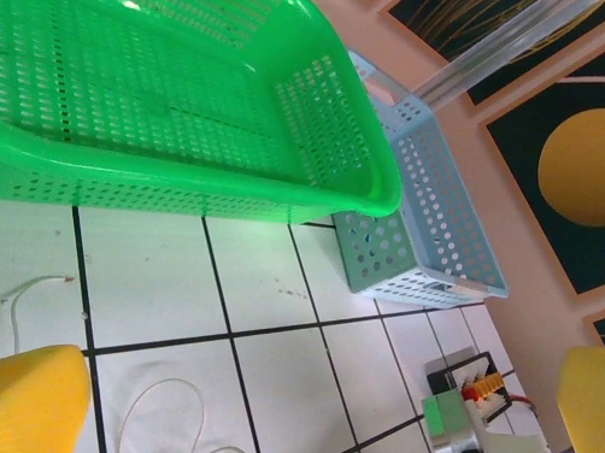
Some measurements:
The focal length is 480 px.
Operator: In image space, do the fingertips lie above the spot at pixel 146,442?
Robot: yes
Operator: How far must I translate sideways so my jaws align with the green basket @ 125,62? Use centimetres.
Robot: 15.7 centimetres left
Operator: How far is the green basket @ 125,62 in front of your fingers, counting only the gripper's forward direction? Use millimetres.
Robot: 325 millimetres
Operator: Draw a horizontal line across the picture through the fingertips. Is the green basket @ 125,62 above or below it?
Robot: above
